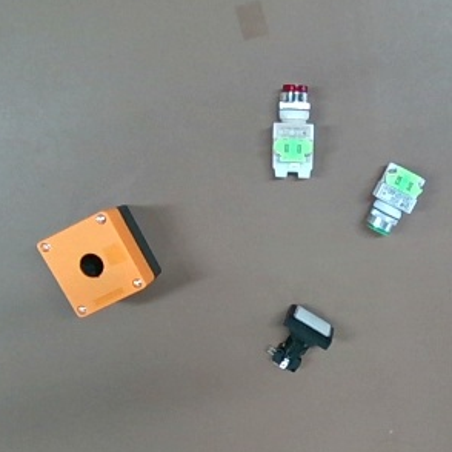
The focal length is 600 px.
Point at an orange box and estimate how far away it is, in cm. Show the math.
Pixel: (102, 263)
Endpoints: (80, 221), (119, 299)
Apparent size = √((119 - 80)² + (299 - 221)²) = 87 px
Physical size ≈ 7.6 cm
Distance from the camera = focal length · physical size / apparent size = 600 · 7.6 / 87 = 52.4 cm
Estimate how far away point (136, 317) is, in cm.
60.6
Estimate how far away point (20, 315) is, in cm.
60.3
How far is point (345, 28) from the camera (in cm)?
54.1
